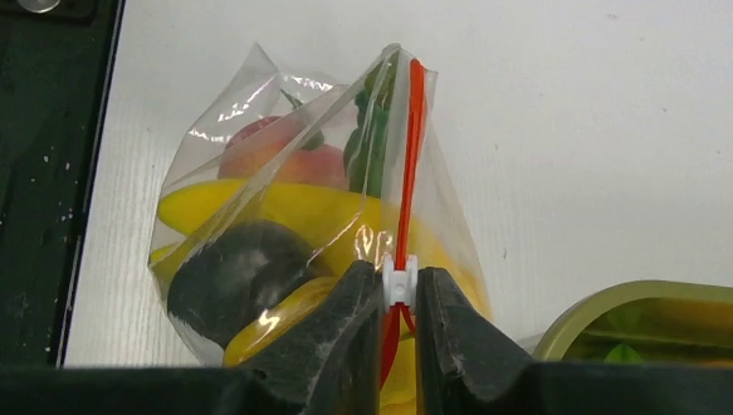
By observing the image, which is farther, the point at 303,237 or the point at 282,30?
the point at 282,30

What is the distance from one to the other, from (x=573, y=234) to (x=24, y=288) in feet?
1.309

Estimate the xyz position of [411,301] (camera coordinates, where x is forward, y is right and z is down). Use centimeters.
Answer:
(13.6, 1.2, 2.4)

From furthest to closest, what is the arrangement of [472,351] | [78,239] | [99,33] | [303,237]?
[99,33], [78,239], [303,237], [472,351]

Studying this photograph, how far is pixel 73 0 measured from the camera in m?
0.426

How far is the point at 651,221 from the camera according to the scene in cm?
44.8

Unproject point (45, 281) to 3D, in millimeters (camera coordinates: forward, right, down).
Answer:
(372, -210, 48)

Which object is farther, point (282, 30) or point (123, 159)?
point (282, 30)

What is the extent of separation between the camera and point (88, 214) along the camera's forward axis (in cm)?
38.9

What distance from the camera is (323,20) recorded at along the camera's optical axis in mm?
460

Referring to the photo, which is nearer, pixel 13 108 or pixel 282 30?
pixel 13 108

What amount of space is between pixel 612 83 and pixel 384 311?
1.449 feet

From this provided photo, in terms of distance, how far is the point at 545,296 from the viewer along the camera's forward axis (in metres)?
0.416

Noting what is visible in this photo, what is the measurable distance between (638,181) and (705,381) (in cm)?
48.0

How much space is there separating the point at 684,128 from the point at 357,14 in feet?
1.042

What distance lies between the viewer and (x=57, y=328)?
0.365 metres

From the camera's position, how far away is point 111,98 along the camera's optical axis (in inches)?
16.34

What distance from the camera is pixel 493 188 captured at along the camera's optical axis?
1.432 feet

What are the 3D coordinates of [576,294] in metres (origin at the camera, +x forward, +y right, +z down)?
(0.419, 0.167, 0.070)

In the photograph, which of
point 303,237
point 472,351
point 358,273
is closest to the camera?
point 472,351

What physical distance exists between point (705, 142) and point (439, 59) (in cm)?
26.3

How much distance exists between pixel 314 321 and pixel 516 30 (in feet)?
1.481

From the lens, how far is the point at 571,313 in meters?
0.241
